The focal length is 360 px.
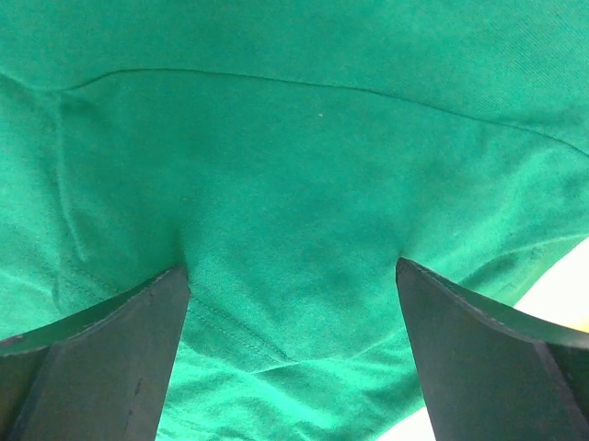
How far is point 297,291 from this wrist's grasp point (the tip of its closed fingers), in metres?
0.012

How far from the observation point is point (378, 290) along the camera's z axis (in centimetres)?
15.7

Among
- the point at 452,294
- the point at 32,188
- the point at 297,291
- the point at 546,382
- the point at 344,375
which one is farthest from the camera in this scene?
the point at 344,375

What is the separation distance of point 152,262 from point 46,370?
8.0 centimetres

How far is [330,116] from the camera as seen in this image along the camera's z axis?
0.401 ft

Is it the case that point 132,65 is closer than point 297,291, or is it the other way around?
point 132,65

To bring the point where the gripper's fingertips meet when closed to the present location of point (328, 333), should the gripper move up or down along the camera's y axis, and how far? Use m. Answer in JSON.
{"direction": "down", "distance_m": 0.032}

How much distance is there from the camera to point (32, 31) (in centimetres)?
9.9

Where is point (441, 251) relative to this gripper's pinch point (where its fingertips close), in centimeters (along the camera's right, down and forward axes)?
(6.2, -0.7, 0.0)

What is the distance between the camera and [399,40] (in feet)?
0.371

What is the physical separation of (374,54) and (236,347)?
5.19 inches

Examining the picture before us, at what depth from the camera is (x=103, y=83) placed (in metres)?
0.110

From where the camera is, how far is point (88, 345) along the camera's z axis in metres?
0.077

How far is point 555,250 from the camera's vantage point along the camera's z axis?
0.556 feet

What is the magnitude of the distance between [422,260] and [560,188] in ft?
0.201

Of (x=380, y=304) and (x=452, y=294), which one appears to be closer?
(x=452, y=294)

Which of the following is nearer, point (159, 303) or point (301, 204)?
point (159, 303)

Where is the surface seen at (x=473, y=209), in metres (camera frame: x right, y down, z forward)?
(0.070, -0.007, 0.141)

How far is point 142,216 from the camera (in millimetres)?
133

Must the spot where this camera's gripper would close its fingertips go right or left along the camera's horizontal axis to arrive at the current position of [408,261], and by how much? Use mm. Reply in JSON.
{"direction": "right", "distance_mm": 45}

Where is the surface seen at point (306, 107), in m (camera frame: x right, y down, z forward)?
(0.003, -0.040, 0.120)

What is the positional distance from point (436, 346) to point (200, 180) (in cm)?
9.5

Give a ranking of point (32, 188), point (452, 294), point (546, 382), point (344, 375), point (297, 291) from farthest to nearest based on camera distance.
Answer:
point (344, 375)
point (297, 291)
point (32, 188)
point (452, 294)
point (546, 382)

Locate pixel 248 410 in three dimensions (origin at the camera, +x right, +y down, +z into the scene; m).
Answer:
(-0.027, 0.104, 0.201)

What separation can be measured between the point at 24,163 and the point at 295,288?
108 millimetres

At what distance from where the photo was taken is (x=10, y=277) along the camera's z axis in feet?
0.454

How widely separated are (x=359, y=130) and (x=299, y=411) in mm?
161
